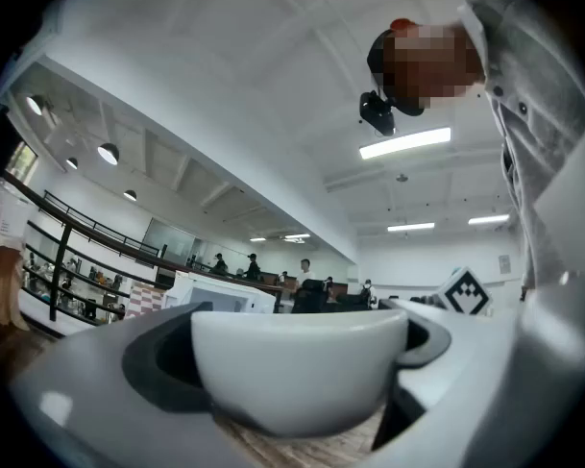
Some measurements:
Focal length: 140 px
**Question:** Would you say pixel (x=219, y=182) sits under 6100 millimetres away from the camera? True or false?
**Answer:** True

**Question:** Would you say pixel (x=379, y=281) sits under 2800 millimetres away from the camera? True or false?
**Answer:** False

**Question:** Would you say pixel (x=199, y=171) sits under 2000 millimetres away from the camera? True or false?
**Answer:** False

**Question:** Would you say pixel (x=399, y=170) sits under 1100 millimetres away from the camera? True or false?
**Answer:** False

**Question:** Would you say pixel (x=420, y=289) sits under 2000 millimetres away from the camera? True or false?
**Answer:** False

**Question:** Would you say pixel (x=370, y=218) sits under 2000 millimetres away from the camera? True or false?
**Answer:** False

